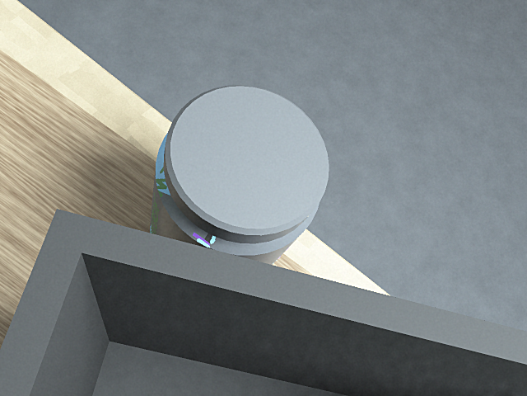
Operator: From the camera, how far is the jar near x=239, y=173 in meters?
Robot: 0.206 meters
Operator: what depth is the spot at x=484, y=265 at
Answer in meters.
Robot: 1.213 meters
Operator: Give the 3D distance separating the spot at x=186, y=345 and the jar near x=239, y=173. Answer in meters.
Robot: 0.084 meters
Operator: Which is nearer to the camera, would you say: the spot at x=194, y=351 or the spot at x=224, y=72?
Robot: the spot at x=194, y=351
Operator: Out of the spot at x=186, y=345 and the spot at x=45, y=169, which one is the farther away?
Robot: the spot at x=45, y=169
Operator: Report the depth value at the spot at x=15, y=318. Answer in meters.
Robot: 0.112 meters
